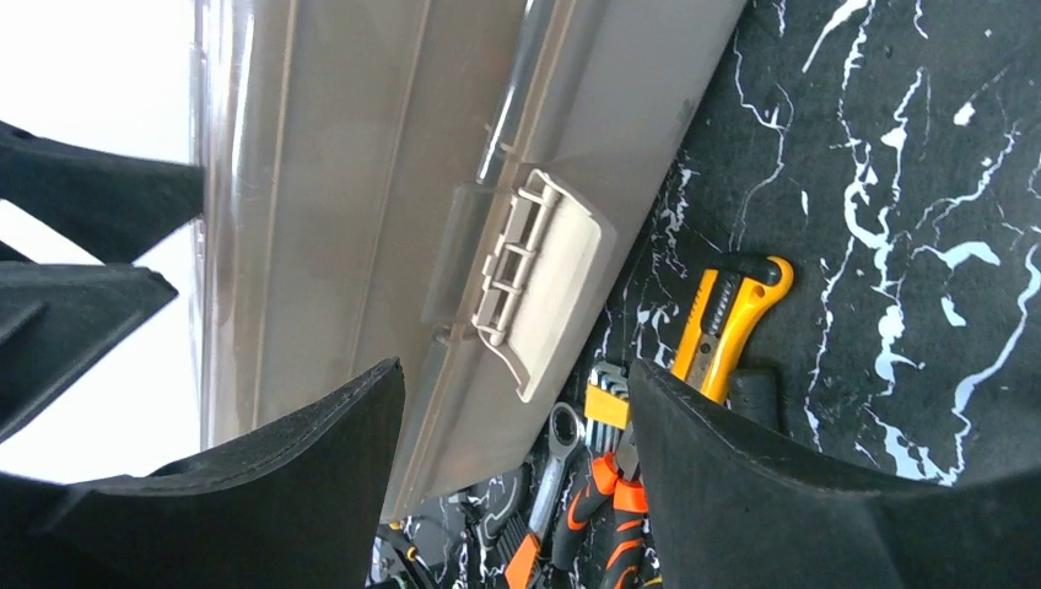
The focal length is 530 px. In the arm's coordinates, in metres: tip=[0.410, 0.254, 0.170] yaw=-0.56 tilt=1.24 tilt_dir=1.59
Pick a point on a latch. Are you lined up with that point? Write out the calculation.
Latch: pixel (540, 288)
Spot straight below the gripper: (796, 347)
Error right in the image ≈ -0.062 m
Error up in the image ≈ 0.026 m
Image right, in the arm's axes = (cos(yaw), sin(yaw)) = (cos(-0.56), sin(-0.56)) = (0.847, -0.531)
Image up, in the arm's axes = (-sin(yaw), cos(yaw)) = (0.531, 0.847)
Move = error right * image right + error up * image up = -0.062 * (0.847, -0.531) + 0.026 * (0.531, 0.847) = (-0.039, 0.055) m
New position = tip + move = (0.410, 0.254) + (-0.039, 0.055) = (0.371, 0.309) m
Distance to move = sqrt((-0.039)^2 + 0.055^2) = 0.067 m
Lined up (within 0.02 m)? 0.067 >= 0.02, so no
